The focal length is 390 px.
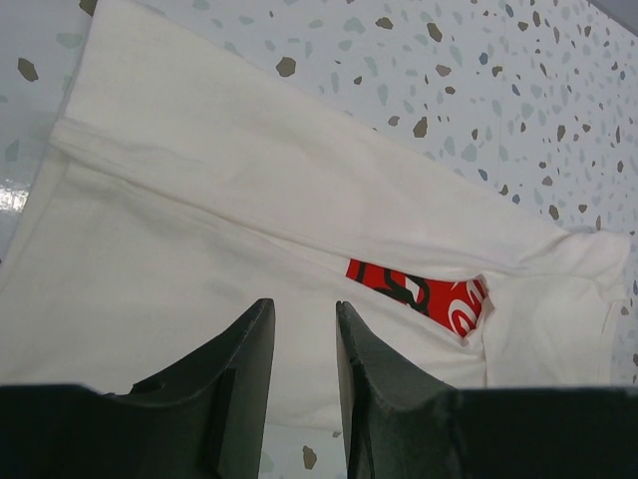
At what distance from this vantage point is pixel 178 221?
0.863ft

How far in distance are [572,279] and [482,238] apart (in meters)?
0.166

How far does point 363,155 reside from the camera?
336 mm

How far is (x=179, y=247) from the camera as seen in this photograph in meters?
0.262

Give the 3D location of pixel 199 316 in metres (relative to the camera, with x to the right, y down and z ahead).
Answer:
(-0.086, 0.051, 0.266)

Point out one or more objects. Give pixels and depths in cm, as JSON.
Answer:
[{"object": "cloth", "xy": [249, 200], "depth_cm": 28.7}]

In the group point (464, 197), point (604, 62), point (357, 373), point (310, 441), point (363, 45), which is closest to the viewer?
point (357, 373)

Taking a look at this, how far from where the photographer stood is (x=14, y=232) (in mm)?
221

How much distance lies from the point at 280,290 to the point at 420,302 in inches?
5.42

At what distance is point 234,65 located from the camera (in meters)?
0.286

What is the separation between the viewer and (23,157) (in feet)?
0.736

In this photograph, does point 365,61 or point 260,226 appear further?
point 365,61

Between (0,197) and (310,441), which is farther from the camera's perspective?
(310,441)

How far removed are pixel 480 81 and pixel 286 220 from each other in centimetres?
27.4

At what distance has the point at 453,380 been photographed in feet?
1.223

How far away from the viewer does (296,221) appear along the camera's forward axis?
0.996ft

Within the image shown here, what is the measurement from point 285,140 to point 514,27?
1.091ft

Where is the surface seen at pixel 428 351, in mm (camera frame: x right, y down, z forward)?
(95, 101, 359)
